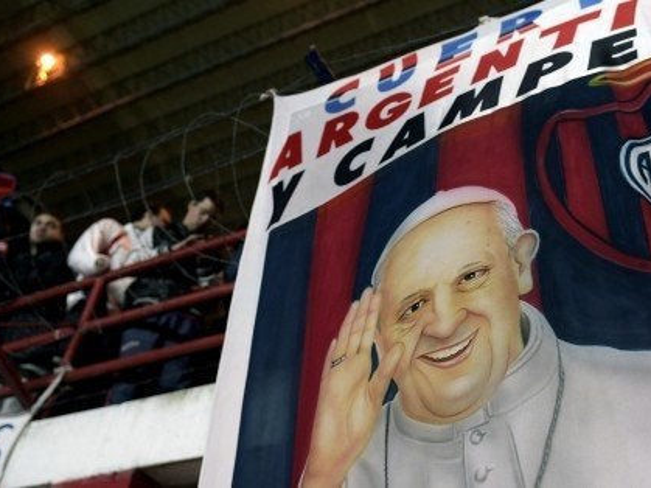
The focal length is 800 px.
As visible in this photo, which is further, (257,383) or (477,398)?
(257,383)

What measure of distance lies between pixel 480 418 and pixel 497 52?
1.79 metres

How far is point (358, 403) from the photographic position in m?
2.35

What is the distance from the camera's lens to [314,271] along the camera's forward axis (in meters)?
2.89

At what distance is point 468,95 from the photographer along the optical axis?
3.12 meters

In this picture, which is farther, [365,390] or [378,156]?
[378,156]

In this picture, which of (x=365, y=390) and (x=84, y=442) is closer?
(x=365, y=390)

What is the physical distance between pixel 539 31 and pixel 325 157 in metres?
1.02

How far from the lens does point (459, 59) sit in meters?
3.38

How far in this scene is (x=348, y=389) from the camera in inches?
94.5

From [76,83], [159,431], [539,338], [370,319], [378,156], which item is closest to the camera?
[539,338]

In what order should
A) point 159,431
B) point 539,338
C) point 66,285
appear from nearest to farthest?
point 539,338 → point 159,431 → point 66,285

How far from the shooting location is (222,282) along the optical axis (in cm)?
502

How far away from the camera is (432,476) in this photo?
205 cm

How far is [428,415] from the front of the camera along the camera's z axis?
218 centimetres

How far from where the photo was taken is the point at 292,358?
8.71ft

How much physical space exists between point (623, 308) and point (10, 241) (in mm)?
5025

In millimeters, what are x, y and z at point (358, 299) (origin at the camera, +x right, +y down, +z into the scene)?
(107, 181, 2621)

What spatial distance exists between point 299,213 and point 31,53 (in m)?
6.02

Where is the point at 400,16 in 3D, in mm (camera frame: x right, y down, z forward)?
(689, -2102, 7383)

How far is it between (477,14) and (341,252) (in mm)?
5111

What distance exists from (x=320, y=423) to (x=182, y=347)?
2.03 m

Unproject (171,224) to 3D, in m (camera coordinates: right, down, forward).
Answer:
(-1.09, -0.14, 5.70)
